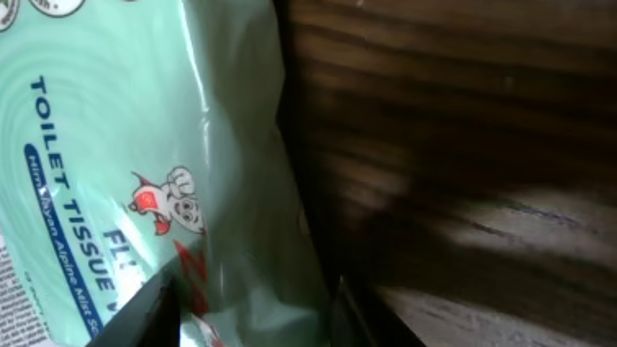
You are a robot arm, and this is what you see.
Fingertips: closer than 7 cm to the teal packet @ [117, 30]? yes
